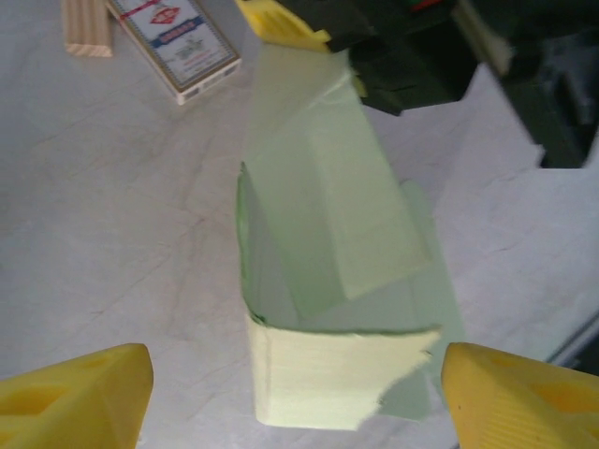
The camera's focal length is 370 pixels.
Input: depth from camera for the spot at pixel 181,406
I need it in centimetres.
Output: 26.5
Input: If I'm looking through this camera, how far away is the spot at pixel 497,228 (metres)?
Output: 0.367
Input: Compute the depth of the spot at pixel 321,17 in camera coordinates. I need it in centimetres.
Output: 8.2
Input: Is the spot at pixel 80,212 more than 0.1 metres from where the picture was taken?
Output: Yep.
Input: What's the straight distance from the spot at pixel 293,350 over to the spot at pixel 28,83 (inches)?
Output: 11.5
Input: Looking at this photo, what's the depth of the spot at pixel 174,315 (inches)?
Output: 10.7
